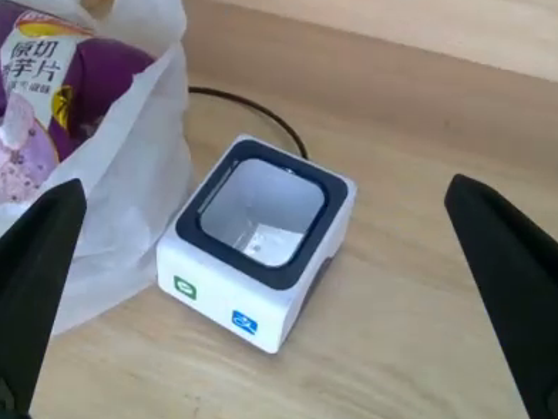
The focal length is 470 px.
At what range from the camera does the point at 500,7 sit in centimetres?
46.2

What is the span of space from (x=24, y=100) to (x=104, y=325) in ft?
0.51

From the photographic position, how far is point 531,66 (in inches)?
19.30

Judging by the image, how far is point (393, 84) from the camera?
490 mm

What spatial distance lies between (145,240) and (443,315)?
0.697ft

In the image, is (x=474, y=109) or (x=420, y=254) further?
(x=474, y=109)

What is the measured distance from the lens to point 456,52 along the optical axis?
1.652 feet

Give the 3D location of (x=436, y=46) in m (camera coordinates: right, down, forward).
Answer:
(0.164, -0.172, 0.505)

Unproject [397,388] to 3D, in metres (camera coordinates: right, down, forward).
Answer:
(0.075, 0.114, 0.302)

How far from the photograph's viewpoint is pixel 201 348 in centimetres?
30.1

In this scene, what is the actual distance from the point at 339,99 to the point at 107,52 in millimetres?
234

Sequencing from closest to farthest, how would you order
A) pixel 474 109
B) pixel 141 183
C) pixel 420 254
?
1. pixel 141 183
2. pixel 420 254
3. pixel 474 109

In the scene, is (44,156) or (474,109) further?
(474,109)

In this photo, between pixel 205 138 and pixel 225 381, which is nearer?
pixel 225 381

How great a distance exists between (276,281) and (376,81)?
298mm

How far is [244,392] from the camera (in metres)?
0.29

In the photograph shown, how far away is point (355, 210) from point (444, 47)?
23.6cm

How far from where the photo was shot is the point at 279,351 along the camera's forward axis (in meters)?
0.31

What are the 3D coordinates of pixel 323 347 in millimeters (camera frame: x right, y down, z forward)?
(29, 91, 311)

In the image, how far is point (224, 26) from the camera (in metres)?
0.53

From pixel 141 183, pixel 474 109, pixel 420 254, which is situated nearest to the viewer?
pixel 141 183

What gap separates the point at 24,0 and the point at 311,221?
0.32 m

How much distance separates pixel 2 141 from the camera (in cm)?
27.6
